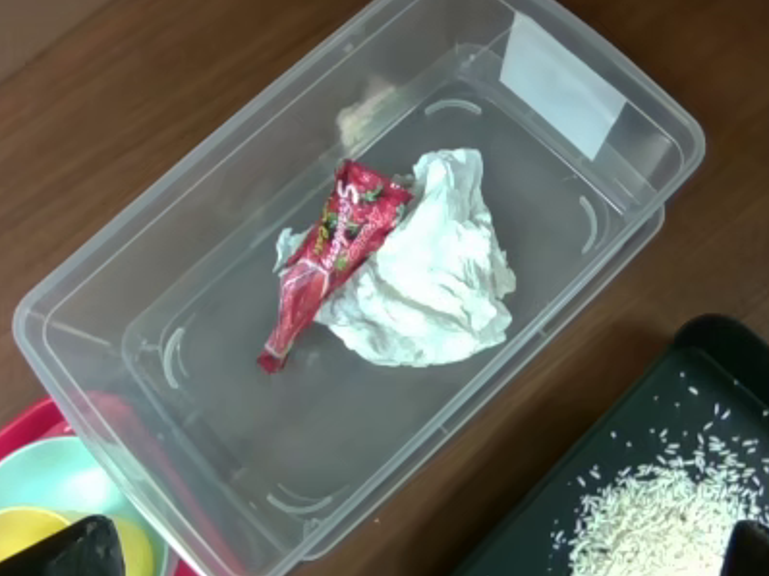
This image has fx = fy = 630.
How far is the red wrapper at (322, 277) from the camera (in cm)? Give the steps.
Physical size ≈ 13.9 cm
Opposite edges: (269, 372), (380, 175)
Size in the image = √((380 − 269)² + (372 − 175)²) = 226 px
Distance from the camera = focal length × physical size / size in the image = 630 × 13.9 / 226 = 38.7 cm
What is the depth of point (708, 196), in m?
0.417
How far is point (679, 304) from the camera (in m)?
0.399
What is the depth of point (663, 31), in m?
0.452
